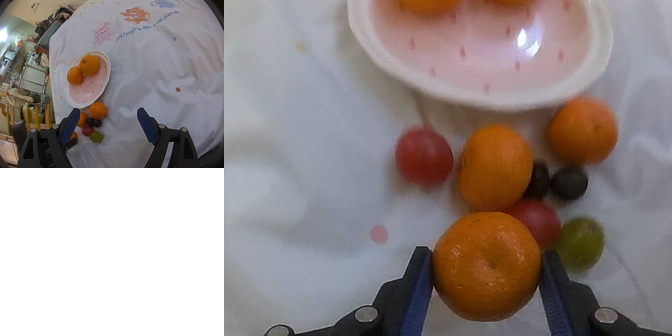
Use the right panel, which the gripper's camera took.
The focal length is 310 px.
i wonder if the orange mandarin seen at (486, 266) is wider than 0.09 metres no
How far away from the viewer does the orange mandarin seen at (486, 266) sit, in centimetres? 10.3 centimetres
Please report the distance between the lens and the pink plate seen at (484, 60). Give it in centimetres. 20.7 centimetres
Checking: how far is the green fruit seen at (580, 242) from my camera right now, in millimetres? 160 millimetres
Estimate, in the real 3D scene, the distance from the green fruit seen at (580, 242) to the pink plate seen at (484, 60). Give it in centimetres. 13.9 centimetres
